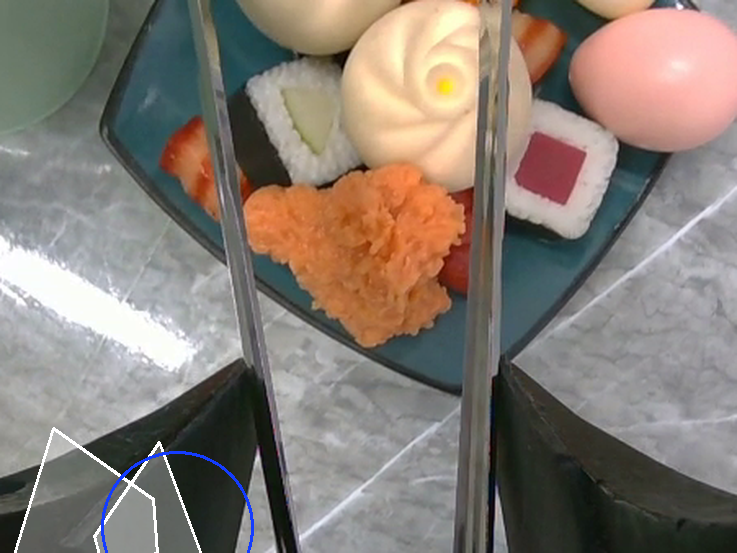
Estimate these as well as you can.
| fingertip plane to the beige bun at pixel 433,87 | 79 mm |
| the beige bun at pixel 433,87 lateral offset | right 15 mm |
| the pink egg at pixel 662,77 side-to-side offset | right 92 mm |
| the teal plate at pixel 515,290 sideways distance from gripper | right 50 mm |
